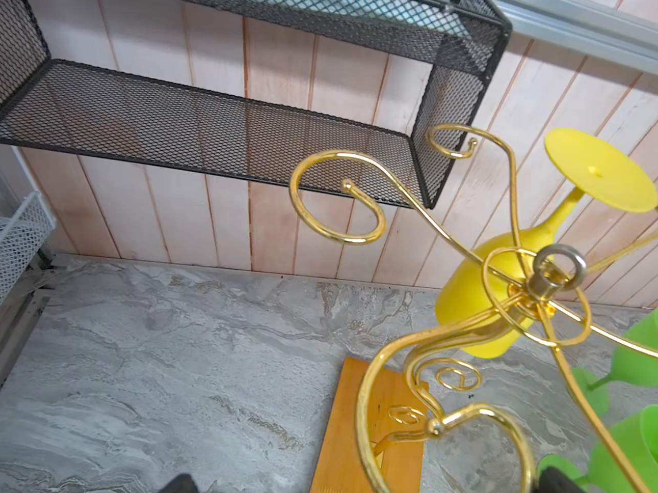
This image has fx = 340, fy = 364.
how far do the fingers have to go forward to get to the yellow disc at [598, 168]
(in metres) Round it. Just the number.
0.14
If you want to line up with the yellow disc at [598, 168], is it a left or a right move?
right
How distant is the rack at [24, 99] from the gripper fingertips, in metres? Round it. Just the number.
0.35
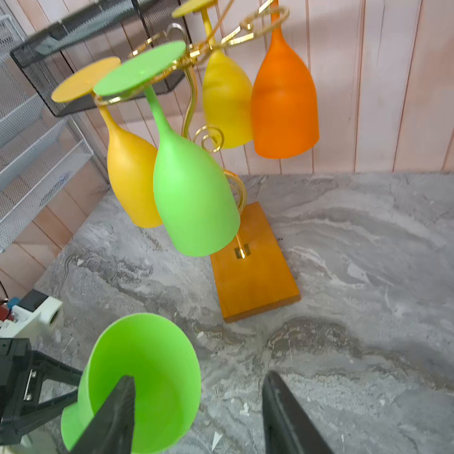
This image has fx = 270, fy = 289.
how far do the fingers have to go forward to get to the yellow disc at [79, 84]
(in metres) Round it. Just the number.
0.24
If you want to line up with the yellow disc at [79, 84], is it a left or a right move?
left
